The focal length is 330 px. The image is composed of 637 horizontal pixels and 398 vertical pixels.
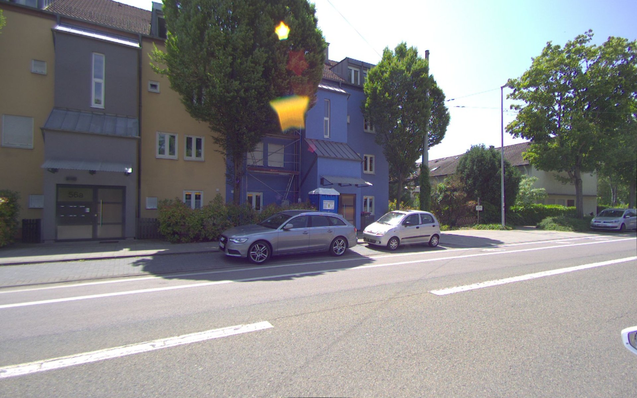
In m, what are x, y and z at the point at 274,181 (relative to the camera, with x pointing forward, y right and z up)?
(18.82, -2.67, 1.10)

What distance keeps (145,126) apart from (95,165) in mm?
3885

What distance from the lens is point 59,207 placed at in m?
11.9

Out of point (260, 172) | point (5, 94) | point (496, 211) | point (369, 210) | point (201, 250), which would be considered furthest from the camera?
point (496, 211)

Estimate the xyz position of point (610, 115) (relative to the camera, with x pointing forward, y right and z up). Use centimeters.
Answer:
(2724, 2415, 688)

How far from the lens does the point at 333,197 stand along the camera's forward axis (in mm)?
15754

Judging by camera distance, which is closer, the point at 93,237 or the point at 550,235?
the point at 93,237

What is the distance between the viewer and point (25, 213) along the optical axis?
43.9ft

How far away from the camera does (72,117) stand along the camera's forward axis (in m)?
12.8

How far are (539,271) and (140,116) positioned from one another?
54.3 ft

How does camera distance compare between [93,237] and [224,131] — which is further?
[224,131]

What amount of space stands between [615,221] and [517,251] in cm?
1887

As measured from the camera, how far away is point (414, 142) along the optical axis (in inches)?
796

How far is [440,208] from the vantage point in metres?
31.1

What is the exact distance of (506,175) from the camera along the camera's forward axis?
2681 centimetres

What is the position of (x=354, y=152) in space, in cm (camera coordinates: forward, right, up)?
(1903, 198, 272)

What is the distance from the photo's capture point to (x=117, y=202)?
1282cm

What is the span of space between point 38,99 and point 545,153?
31989 millimetres

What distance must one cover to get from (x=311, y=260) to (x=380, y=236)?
372cm

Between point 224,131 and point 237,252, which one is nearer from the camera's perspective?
point 237,252

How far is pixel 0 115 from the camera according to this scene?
13.0 meters

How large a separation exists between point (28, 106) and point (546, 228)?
30.4m

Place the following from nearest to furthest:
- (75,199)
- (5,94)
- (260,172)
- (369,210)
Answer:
(75,199) → (5,94) → (260,172) → (369,210)
